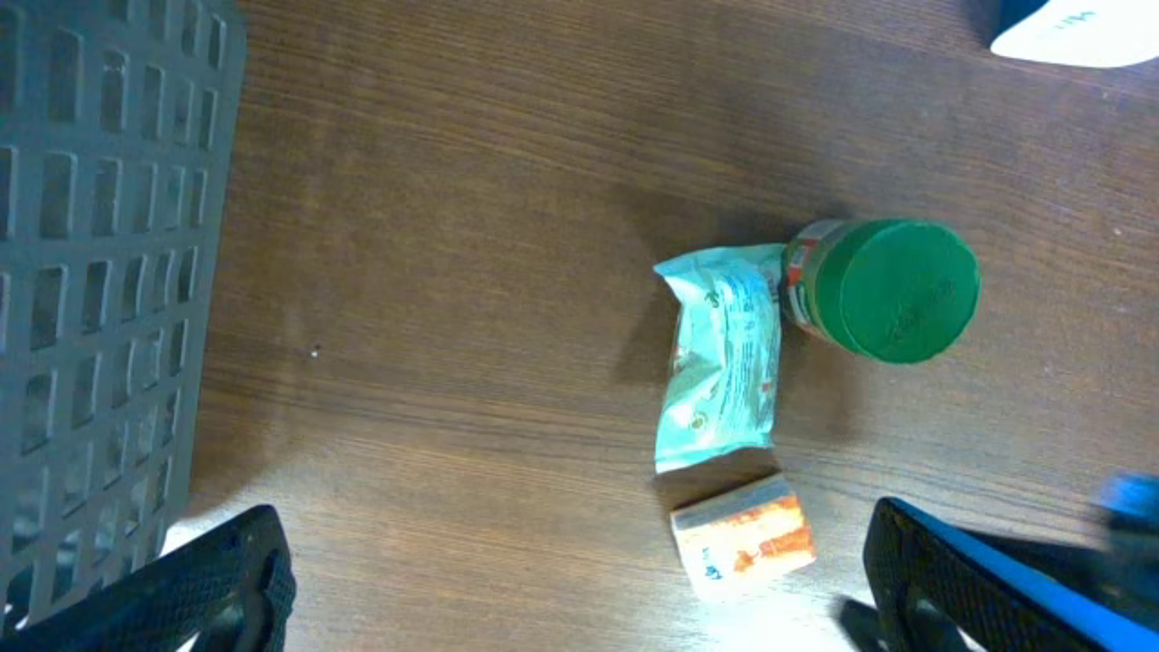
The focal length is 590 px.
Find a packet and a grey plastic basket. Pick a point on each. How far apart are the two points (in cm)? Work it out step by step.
Packet: at (721, 279), depth ≈ 29.7 cm
Grey plastic basket: at (118, 66), depth ≈ 21.3 cm
Offset in the image plane ≈ 25.1 cm
Depth offset = 29.7 − 21.3 = 8.4 cm
Straight-line distance = √(offset in the image plane² + depth offset²) = √(25.1² + 8.4²) = 26.5 cm
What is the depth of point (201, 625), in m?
0.077
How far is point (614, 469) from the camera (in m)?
0.363
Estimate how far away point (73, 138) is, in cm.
19.3
